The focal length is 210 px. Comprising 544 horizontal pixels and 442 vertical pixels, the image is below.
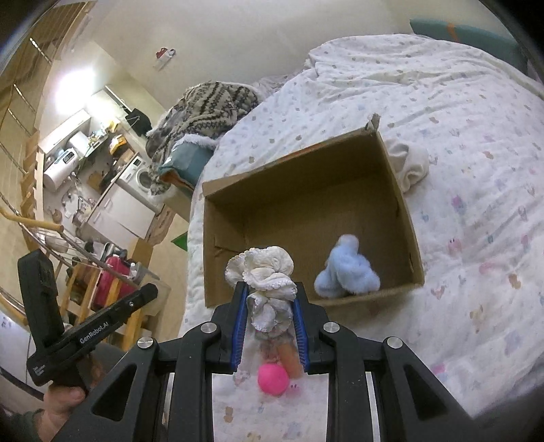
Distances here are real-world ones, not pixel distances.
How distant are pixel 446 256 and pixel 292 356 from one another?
253 mm

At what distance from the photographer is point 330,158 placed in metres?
0.256

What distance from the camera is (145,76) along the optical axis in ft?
3.818

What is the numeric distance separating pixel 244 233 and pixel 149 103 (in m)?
3.789

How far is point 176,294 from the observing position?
4.474 feet

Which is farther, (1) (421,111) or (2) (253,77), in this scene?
(2) (253,77)

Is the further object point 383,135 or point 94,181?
point 94,181

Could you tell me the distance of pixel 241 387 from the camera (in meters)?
0.259

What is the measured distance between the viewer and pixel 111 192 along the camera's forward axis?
81.48 inches

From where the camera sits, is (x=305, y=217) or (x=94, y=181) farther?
(x=94, y=181)

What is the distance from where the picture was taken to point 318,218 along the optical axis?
1.079ft

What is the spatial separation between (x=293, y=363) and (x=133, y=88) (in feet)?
13.679

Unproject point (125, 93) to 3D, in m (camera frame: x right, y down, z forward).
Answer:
(-2.391, -2.340, 2.205)

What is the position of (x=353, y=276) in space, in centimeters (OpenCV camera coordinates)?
(8.6, 4.2, 20.3)

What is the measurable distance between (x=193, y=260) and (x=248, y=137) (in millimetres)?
497

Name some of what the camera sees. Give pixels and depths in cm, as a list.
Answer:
- light blue plush (347, 272): 20.4 cm
- open cardboard box (299, 163): 26.6 cm
- cream cloth (408, 163): 25.8 cm
- pink ball (272, 377): 22.5 cm
- white frilly scrunchie (265, 272): 12.2 cm

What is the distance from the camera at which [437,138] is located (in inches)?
11.32

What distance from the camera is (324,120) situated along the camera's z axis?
0.570 meters
